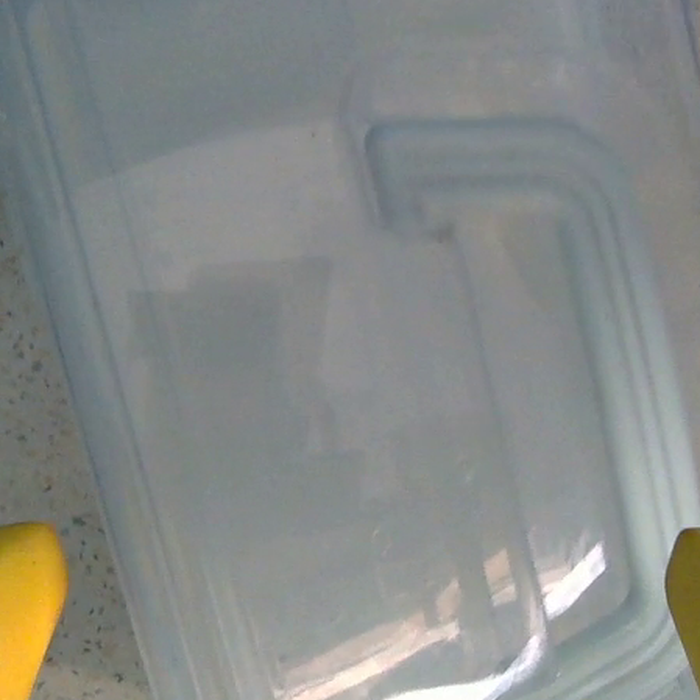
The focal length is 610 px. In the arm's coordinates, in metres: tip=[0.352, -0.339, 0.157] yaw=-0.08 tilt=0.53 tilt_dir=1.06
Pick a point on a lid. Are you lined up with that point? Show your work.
Lid: at (326, 354)
Where the gripper would land: (278, 428)
Error right in the picture ≈ 0.019 m
Error up in the picture ≈ 0.028 m
Picture right, in the arm's axes = (cos(yaw), sin(yaw)) = (cos(-0.08), sin(-0.08)) = (0.997, -0.080)
Picture up, in the arm's axes = (-sin(yaw), cos(yaw)) = (0.080, 0.997)
Move = error right × picture right + error up × picture up = 0.019 × (0.997, -0.080) + 0.028 × (0.080, 0.997) = (0.021, 0.026) m
Goal = tip + move = (0.352, -0.339) + (0.021, 0.026) = (0.373, -0.313) m
Length of the move = √(0.021² + 0.026²) = 0.033 m
Lined up (within 0.02 m)? 0.033 ≥ 0.02, so no
